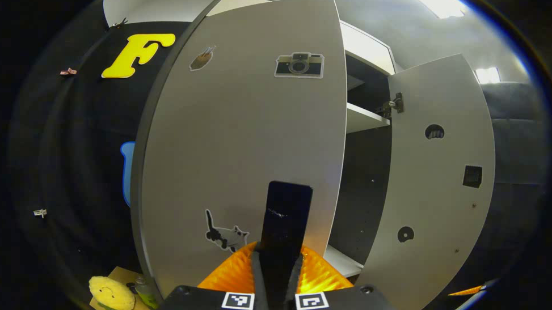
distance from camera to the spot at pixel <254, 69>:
19 cm
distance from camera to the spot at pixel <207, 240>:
16 cm
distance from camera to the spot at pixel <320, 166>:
17 cm
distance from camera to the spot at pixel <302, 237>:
12 cm
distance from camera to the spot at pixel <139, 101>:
41 cm
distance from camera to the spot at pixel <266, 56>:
19 cm
